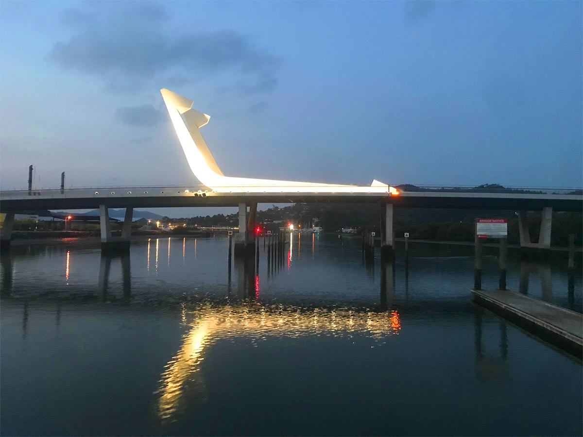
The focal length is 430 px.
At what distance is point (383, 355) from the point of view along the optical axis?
966cm

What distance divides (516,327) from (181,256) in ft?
101

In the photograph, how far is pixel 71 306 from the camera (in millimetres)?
14836

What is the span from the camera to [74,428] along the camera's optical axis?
6344 millimetres

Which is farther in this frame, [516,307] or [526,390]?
[516,307]

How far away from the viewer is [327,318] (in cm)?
1323

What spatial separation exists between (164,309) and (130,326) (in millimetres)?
2404

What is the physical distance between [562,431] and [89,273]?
2383cm

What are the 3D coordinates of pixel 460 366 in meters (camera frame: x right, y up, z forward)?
(3.55, -3.11, 9.08)

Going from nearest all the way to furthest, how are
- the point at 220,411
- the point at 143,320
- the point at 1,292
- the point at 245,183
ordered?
the point at 220,411 < the point at 143,320 < the point at 1,292 < the point at 245,183

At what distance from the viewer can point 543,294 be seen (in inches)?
727

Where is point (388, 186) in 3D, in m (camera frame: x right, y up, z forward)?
(7.85, 2.56, 34.75)

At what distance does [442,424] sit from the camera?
6520 mm

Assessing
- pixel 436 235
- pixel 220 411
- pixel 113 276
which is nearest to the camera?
pixel 220 411

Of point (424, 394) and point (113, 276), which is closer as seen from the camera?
point (424, 394)

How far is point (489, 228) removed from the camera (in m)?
16.4

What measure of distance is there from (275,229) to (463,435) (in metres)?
51.8

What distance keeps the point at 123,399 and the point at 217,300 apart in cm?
912

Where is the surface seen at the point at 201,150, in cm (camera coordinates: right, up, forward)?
(-796, 606, 3831)

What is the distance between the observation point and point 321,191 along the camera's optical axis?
35406 mm

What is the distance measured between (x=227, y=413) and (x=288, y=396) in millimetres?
1137

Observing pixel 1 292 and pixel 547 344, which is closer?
pixel 547 344

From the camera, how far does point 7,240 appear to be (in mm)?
44594
